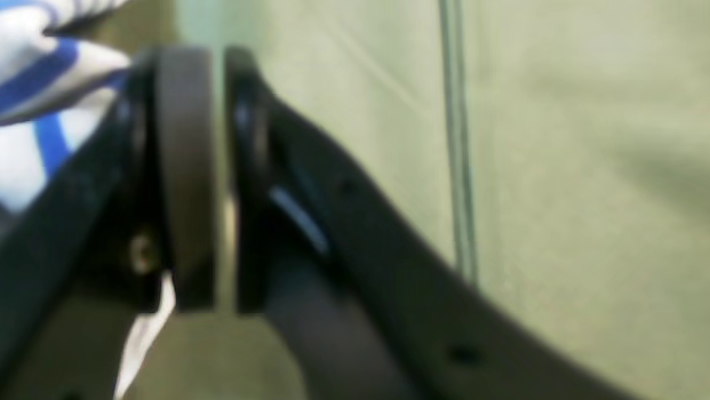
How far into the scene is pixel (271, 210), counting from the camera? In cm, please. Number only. 9.1
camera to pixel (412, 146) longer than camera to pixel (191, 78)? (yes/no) yes
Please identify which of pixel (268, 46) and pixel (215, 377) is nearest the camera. pixel (215, 377)
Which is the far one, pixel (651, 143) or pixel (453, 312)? pixel (651, 143)
